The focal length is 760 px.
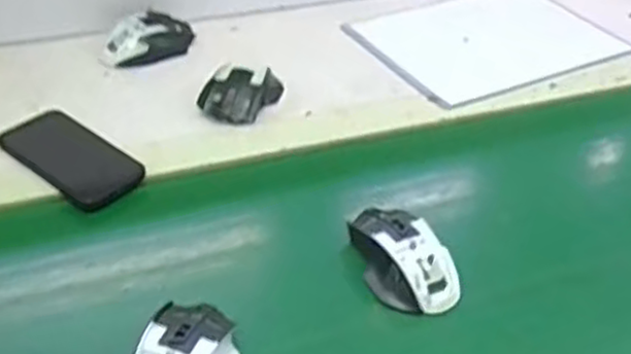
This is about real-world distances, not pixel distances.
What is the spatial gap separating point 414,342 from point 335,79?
429 millimetres

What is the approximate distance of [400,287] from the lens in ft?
2.05

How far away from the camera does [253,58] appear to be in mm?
949

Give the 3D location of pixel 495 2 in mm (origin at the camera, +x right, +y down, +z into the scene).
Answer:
(236, -230, 1010)

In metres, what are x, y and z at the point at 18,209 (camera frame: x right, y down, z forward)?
(-0.262, 0.029, 0.667)

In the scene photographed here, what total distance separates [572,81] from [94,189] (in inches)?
21.43

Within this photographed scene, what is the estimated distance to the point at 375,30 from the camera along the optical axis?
0.93 metres

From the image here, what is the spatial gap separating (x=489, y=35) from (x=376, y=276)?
0.44 meters

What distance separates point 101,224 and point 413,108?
0.35 meters

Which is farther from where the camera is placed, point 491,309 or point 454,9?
point 454,9

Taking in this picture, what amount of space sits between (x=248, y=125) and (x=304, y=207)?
10.3 centimetres

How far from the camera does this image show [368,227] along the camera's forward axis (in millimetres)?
648

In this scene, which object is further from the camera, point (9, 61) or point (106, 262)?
point (9, 61)

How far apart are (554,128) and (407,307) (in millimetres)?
359

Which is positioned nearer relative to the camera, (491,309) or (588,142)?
(491,309)

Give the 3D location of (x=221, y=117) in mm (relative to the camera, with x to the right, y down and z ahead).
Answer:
(-95, -60, 767)

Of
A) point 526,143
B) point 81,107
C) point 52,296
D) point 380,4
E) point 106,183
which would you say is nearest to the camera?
point 52,296

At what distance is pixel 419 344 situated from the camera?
60.4 cm

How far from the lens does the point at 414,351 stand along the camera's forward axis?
60.1 cm

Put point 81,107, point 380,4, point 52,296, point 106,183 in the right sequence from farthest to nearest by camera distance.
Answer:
point 380,4, point 81,107, point 106,183, point 52,296

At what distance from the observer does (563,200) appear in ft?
3.10

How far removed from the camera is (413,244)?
25.14 inches

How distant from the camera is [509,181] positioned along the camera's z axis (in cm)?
89.2
